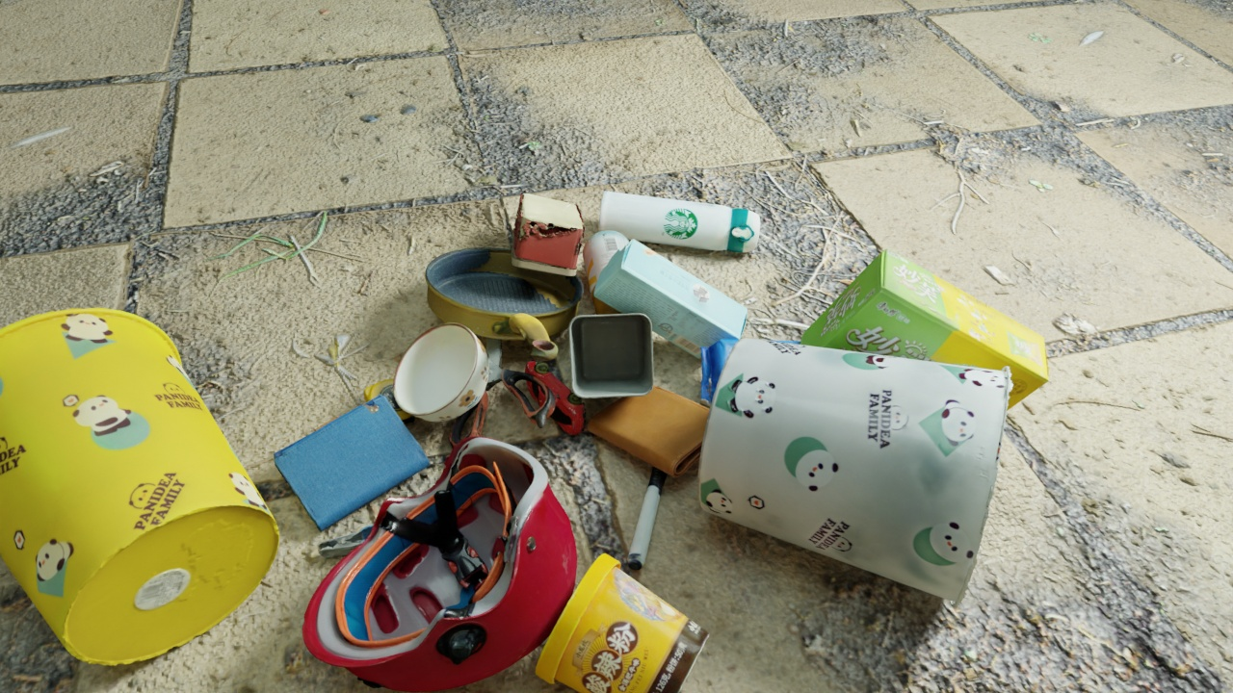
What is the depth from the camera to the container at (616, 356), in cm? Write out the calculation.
Edges: (610, 314), (610, 397)
Physical size across the view: about 9.5 cm
Size in the image = 397 - 314 = 83 px
Focal length: about 880 px
Depth = focal length * physical size / size in the image = 880 * 9.5 / 83 = 100.7 cm
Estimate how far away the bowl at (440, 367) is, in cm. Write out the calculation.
Edges: (440, 325), (440, 422)
Physical size across the view: about 10.9 cm
Size in the image = 422 - 325 = 97 px
Depth = focal length * physical size / size in the image = 880 * 10.9 / 97 = 98.9 cm
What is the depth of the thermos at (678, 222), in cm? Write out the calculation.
Edges: (600, 213), (759, 233)
Physical size across the view: about 22.8 cm
Size in the image = sqrt((759 - 600)^2 + (233 - 213)^2) = 160 px
Depth = focal length * physical size / size in the image = 880 * 22.8 / 160 = 125.4 cm
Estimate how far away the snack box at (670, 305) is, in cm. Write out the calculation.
Edges: (610, 258), (739, 338)
Physical size across the view: about 18.2 cm
Size in the image = sqrt((739 - 610)^2 + (338 - 258)^2) = 152 px
Depth = focal length * physical size / size in the image = 880 * 18.2 / 152 = 105.4 cm
